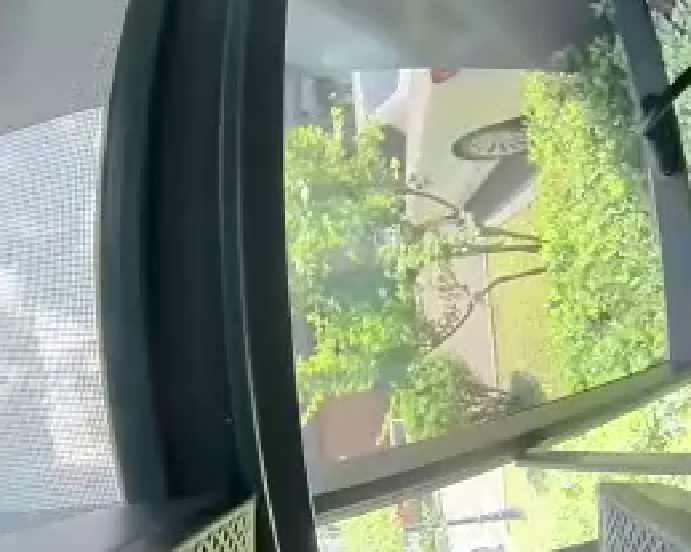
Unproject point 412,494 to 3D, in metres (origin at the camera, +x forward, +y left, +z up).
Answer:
(0.268, -0.043, -0.159)

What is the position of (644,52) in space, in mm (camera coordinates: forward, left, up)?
(435, -408, 333)

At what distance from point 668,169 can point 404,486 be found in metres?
0.518

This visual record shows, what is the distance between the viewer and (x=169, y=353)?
10.9 centimetres

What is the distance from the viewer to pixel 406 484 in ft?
0.887

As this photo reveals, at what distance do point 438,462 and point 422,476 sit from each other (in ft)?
0.055

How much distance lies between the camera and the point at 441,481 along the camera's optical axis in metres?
0.276

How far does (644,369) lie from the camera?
1.355 ft

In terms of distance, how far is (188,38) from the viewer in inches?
4.67

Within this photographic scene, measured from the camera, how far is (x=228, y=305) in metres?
0.107

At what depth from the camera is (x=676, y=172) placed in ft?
1.373

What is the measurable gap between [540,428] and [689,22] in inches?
27.54

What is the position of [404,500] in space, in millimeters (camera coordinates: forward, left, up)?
(264, -37, -161)

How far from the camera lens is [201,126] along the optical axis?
0.114 metres

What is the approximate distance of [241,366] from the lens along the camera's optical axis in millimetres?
106
